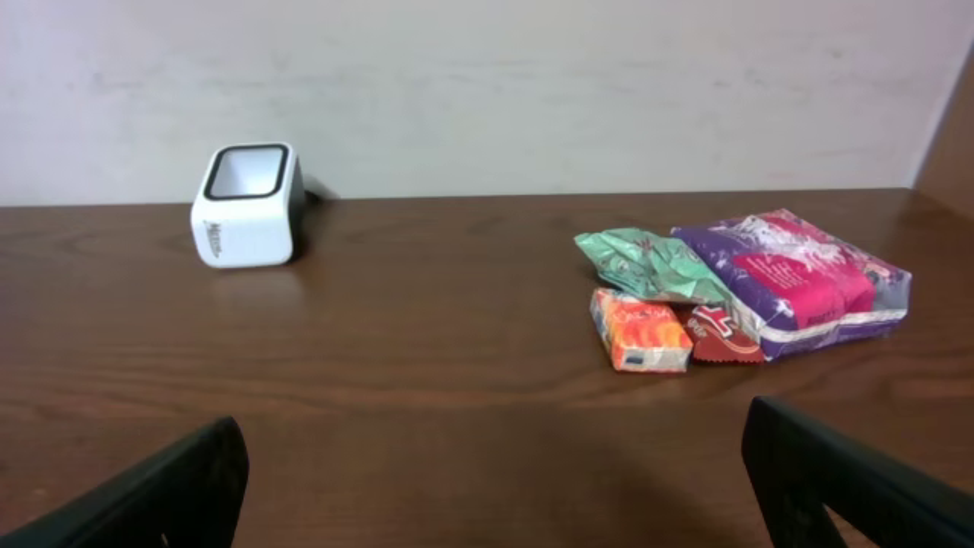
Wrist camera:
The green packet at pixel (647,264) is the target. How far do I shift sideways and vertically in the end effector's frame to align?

12.3 cm right / 7.9 cm down.

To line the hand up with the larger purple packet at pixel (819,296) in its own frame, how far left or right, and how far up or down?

22.7 cm right / 8.2 cm down.

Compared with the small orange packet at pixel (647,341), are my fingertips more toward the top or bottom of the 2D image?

Bottom.

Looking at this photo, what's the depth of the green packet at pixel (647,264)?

37.5 cm.

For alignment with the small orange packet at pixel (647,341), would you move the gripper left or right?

Right.

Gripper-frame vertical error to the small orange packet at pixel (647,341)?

11.1 cm down.

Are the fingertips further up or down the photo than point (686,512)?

Up.

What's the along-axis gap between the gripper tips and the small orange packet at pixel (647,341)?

21.4 cm.

